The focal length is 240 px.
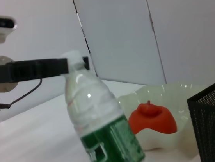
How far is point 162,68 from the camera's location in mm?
659

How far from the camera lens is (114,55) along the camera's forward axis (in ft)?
2.740

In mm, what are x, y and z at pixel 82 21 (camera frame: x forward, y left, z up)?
(922, 96, 233)

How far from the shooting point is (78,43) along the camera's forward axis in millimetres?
953

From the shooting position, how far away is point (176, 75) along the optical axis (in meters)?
0.625

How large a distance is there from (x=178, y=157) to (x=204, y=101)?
0.110 m

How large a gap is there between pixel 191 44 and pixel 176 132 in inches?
11.00

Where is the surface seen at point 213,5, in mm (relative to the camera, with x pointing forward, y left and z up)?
(471, -209, 150)

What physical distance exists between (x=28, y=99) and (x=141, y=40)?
18.85 inches

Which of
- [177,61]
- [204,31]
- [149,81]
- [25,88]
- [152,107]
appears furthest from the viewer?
[25,88]

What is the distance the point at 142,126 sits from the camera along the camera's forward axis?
40.4cm

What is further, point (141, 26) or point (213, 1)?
point (141, 26)

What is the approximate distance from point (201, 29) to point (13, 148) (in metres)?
0.518

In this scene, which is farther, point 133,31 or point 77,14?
point 77,14

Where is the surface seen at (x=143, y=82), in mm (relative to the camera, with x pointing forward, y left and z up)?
(757, -115, -6)

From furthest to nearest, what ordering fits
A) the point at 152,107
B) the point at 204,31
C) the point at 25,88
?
the point at 25,88, the point at 204,31, the point at 152,107

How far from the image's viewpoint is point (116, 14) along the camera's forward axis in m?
0.733

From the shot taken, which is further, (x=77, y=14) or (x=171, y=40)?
(x=77, y=14)

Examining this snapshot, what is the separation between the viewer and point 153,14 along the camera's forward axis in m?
0.606

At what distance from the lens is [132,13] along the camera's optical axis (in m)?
0.671

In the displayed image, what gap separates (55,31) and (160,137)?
0.664 metres

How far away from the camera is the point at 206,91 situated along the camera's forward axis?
12.47 inches

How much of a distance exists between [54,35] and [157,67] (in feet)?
1.419
